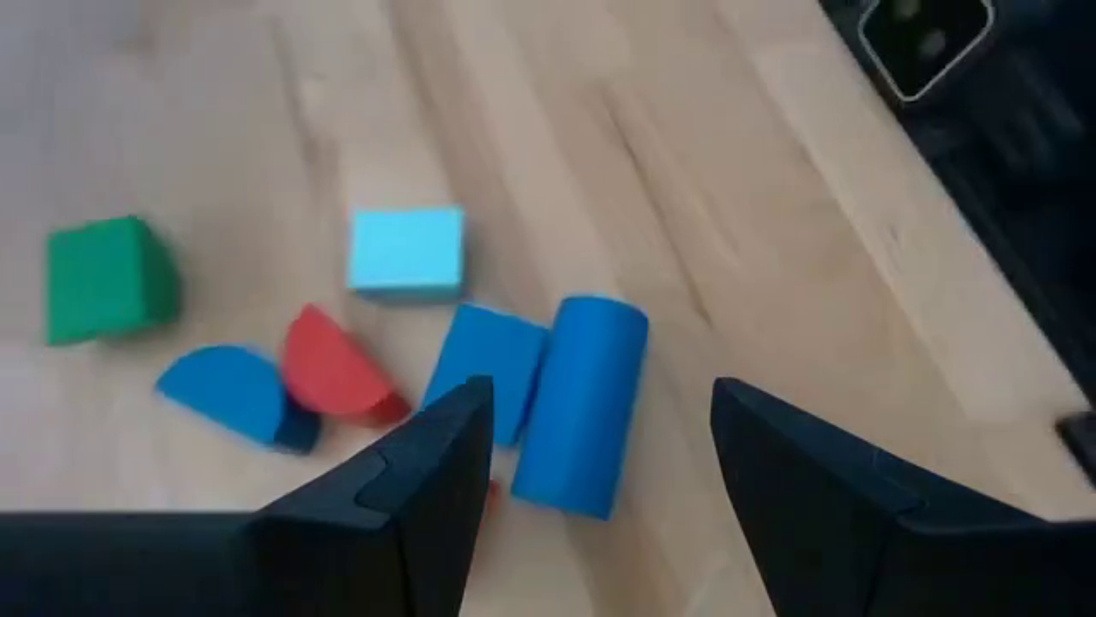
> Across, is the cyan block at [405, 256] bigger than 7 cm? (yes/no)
no
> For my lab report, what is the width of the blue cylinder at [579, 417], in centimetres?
Around 3 cm, I'd say.
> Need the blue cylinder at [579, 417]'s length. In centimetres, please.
I make the blue cylinder at [579, 417] about 6 cm.
